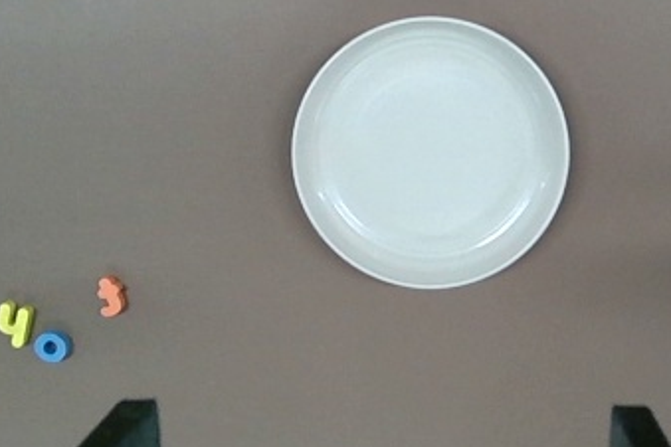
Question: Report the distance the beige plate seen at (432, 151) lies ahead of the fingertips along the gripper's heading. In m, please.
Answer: Around 0.409 meters to go.

